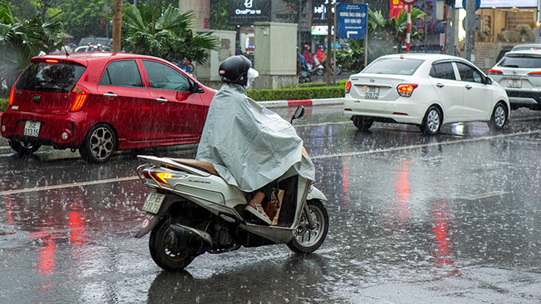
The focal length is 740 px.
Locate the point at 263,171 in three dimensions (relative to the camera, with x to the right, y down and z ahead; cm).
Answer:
(-5, 14, 520)

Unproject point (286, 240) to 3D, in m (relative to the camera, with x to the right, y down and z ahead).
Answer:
(0.12, 0.65, 5.49)

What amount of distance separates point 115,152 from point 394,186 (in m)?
4.54

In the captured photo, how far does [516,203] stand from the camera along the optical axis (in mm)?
8055

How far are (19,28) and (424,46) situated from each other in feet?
134

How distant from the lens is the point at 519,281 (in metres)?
5.15

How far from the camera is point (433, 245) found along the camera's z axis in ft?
20.2

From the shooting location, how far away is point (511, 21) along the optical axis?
48375 mm

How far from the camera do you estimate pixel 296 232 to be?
579 cm

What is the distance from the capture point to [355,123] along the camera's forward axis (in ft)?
50.0

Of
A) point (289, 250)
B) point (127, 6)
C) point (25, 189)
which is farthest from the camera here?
point (127, 6)

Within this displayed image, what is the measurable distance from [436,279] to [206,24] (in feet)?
140

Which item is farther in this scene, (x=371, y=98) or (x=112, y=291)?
(x=371, y=98)

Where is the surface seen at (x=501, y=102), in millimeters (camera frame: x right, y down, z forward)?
(5037, -1072, 16203)

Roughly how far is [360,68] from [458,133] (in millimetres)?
13056

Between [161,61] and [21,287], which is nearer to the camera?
[21,287]

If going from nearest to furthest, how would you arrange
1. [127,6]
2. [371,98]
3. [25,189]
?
1. [25,189]
2. [371,98]
3. [127,6]

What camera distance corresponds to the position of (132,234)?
6.30 m

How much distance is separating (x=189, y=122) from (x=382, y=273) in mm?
6220

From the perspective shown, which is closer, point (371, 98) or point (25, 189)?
point (25, 189)

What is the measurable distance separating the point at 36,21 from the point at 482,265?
13012 mm

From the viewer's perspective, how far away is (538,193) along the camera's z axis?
8.70 meters

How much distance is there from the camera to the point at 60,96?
989 centimetres
